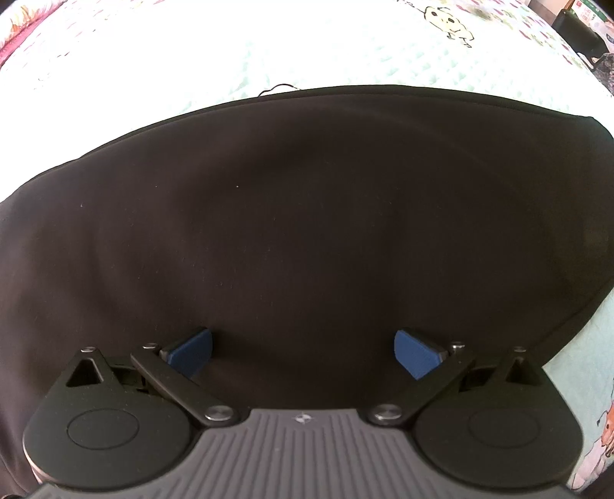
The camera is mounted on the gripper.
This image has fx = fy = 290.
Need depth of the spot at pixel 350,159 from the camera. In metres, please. 0.159
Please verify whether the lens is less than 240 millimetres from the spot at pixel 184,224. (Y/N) Y
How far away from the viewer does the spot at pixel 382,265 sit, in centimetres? 15.2
